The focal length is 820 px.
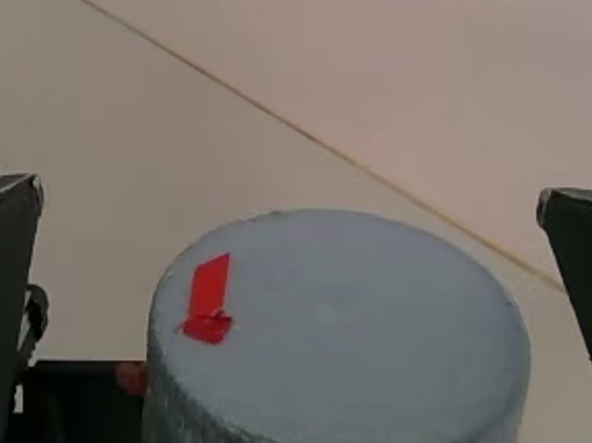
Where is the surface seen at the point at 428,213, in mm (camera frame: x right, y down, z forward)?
(62, -5, 396)

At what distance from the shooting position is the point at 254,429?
0.296ft

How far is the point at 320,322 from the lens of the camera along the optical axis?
0.098 metres

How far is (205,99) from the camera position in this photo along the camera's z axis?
0.456 m

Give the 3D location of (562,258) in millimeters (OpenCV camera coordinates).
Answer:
(32, 4, 103)

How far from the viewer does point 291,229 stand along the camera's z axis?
0.360 ft

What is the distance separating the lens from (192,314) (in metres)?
0.096

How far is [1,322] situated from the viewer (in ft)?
0.280

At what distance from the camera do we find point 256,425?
9.0cm

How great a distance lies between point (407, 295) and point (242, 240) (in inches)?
0.87

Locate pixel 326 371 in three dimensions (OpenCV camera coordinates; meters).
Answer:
(0.003, 0.017, 0.095)

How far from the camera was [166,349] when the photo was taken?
0.301 feet

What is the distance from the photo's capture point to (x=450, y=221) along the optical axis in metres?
0.394
